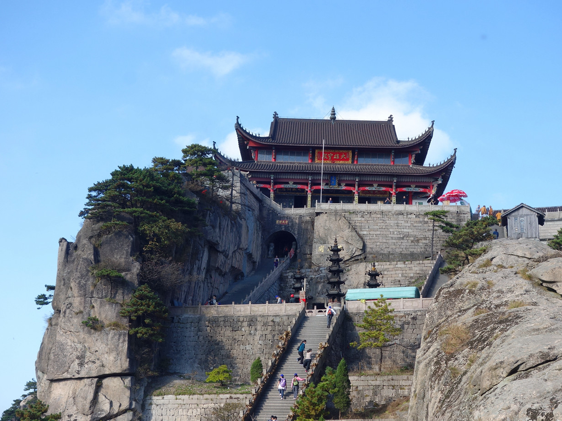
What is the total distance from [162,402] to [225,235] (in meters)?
12.9

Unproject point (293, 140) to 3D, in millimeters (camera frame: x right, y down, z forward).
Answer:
(1081, -6095, 57397)

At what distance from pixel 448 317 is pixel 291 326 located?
10.1 m

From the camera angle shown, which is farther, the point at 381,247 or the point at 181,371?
the point at 381,247

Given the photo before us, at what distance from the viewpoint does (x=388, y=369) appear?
3042 centimetres

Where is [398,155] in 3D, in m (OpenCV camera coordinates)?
(10.17, -4.75, 56.93)

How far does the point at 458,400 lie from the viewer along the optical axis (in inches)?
619

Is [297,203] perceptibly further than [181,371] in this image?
Yes

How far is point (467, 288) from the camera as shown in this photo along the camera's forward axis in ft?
76.6

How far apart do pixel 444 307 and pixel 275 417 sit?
7121mm

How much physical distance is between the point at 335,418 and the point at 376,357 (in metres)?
6.79

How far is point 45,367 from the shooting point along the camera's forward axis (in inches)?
1179

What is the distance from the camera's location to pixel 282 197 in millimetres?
55097

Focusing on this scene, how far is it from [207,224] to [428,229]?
56.3 feet

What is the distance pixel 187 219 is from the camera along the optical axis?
116 ft

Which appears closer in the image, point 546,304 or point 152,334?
point 546,304

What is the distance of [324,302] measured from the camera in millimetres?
40436

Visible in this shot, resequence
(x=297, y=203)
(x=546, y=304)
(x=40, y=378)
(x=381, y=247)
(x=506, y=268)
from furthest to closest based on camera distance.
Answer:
(x=297, y=203) → (x=381, y=247) → (x=40, y=378) → (x=506, y=268) → (x=546, y=304)

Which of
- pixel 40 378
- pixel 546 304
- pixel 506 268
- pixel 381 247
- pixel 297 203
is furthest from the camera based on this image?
pixel 297 203

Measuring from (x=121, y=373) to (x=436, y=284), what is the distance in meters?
18.3

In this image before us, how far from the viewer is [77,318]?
3007 cm

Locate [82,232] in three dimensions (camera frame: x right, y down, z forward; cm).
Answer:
(-964, 106, 3206)

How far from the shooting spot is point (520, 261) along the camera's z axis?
83.7ft
